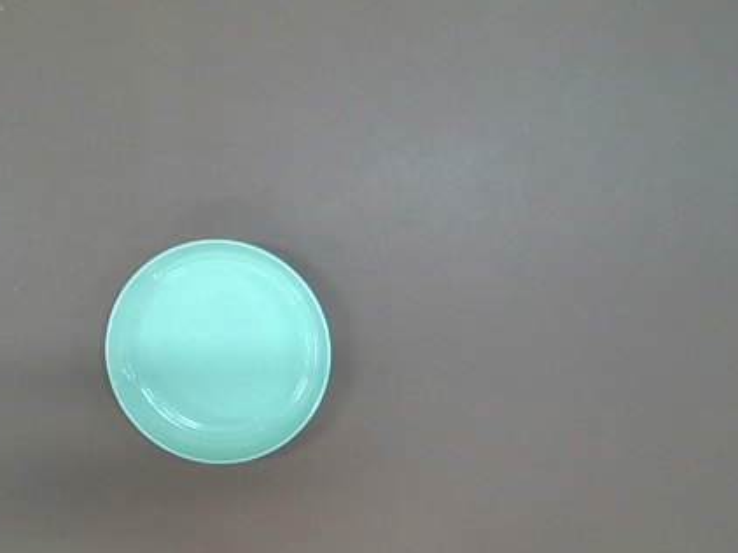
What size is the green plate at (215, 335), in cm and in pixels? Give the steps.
Actual size ≈ 19.8 cm
Edges: (105, 351), (329, 351)
Size in pixels = 329 − 105 = 224 px
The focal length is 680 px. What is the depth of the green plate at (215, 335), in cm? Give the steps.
Depth = focal length × actual size / size in pixels = 680 × 19.8 / 224 = 60.1 cm
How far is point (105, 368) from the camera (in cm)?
62.5
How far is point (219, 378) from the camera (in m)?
0.620
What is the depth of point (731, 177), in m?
0.580
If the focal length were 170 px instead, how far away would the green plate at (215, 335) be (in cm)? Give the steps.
Depth = focal length × actual size / size in pixels = 170 × 19.8 / 224 = 15.0 cm
